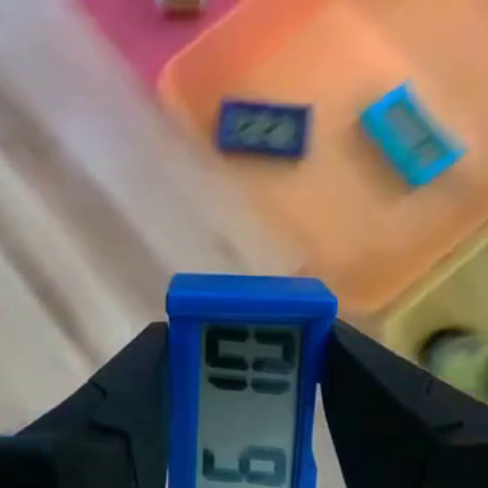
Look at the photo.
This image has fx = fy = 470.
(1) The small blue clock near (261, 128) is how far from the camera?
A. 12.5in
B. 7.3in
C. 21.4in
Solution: A
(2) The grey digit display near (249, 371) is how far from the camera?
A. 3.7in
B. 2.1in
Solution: A
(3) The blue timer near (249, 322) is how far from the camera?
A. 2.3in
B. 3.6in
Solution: B
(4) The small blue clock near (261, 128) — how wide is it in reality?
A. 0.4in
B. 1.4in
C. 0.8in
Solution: B
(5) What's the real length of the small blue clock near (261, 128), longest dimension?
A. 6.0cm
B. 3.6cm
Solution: A
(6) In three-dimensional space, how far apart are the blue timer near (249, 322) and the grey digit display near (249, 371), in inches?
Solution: 0.4in
